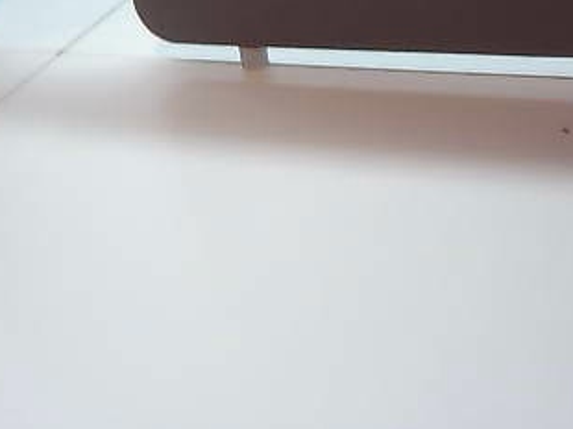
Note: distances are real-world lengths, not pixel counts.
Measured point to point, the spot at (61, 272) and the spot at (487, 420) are 26.6 cm apart.
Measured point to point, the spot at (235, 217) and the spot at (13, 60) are 36.9 cm apart.
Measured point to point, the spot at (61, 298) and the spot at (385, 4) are 32.3 cm apart.
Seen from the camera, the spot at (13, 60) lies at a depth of 78.8 cm.
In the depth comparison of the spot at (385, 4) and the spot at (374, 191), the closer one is the spot at (374, 191).
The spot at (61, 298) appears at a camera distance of 49.1 cm.
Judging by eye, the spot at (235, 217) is 53.5 cm from the camera.
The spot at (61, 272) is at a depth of 51.1 cm.
